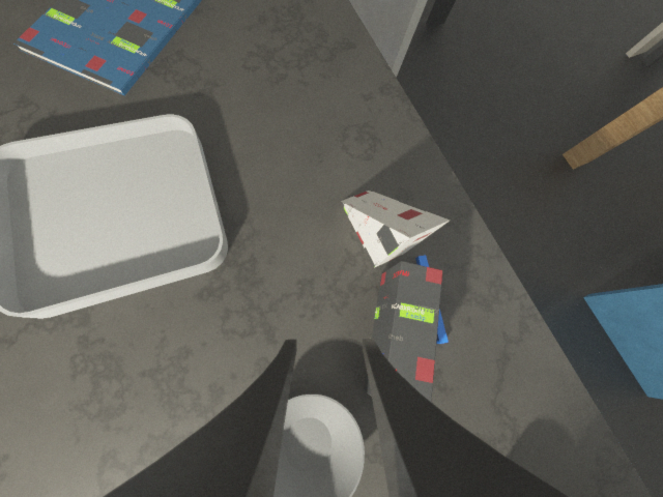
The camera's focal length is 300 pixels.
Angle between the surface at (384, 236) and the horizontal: 90°
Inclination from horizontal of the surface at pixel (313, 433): 0°
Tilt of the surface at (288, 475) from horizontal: 46°
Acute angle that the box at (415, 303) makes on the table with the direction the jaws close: 78°
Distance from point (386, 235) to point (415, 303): 7.7 centimetres
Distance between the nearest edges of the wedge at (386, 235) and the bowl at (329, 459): 16.1 centimetres
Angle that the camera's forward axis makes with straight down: 18°
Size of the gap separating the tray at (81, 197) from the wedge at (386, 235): 15.8 centimetres
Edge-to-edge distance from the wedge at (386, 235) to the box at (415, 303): 1.2 centimetres
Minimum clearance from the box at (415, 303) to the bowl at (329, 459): 2.7 centimetres
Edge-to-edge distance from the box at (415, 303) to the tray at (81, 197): 19.8 centimetres
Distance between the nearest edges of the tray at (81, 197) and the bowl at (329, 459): 17.1 centimetres
